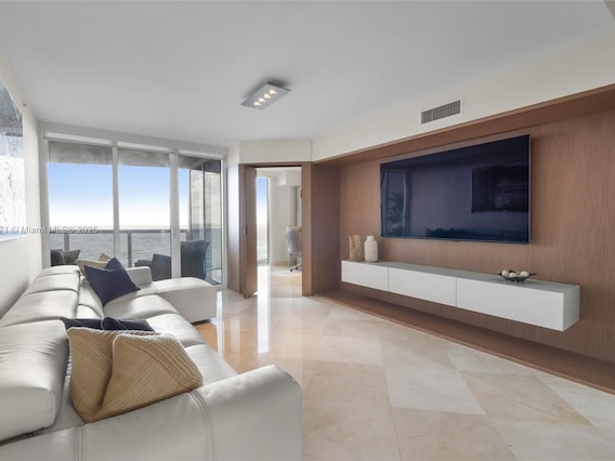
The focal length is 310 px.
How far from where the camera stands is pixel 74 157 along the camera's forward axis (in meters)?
4.00

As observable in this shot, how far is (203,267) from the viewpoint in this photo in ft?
16.7

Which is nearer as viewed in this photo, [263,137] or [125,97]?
[125,97]

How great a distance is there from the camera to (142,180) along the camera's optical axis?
449 cm

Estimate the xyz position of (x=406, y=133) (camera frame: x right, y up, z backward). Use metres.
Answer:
(1.02, 1.00, -3.23)

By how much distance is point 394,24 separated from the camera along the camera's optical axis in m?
1.88

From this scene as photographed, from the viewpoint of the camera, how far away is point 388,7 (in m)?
1.73

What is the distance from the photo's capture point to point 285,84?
8.82 ft

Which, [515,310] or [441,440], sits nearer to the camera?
[441,440]

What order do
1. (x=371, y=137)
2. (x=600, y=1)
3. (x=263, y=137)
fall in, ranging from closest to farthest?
(x=600, y=1), (x=371, y=137), (x=263, y=137)

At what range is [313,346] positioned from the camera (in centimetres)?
291

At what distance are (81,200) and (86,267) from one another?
59.9 inches

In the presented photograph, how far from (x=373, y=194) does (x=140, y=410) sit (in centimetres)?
381

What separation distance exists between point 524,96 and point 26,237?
4224 millimetres

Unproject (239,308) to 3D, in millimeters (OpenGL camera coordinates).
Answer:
(-895, -1037, -4134)

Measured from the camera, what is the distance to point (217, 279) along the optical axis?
5310 millimetres

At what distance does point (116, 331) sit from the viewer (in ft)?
3.95

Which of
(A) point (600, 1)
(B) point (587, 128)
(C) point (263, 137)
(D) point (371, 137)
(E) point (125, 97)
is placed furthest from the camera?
(C) point (263, 137)

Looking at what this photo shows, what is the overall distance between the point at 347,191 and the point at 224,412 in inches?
158

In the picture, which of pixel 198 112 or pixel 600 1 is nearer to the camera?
pixel 600 1

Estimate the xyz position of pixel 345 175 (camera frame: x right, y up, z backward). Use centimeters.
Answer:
(58, 83, -475)

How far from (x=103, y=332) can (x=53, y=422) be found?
0.99ft

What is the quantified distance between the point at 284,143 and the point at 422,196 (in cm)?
211
